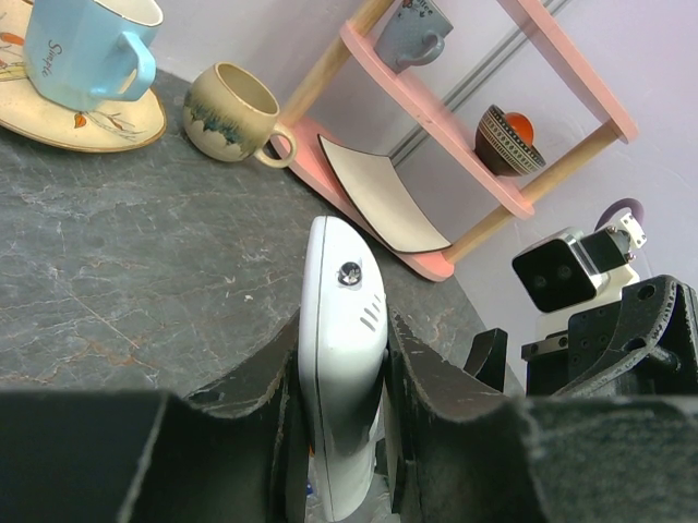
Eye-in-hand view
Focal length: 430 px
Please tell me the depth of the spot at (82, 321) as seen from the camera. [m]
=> Roughly 0.291 meters.
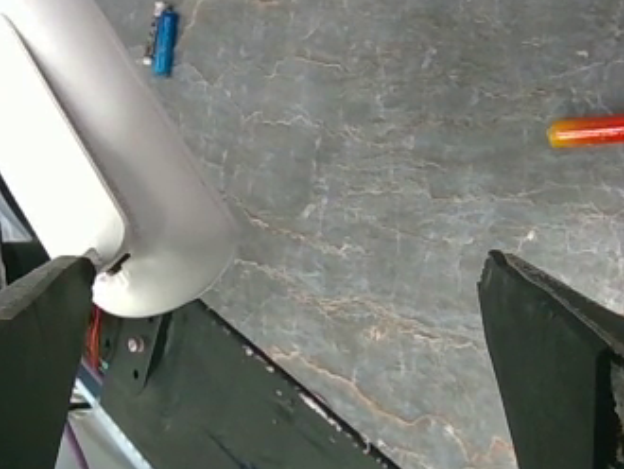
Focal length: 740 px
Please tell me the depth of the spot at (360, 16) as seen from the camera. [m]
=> Roughly 0.362 meters.
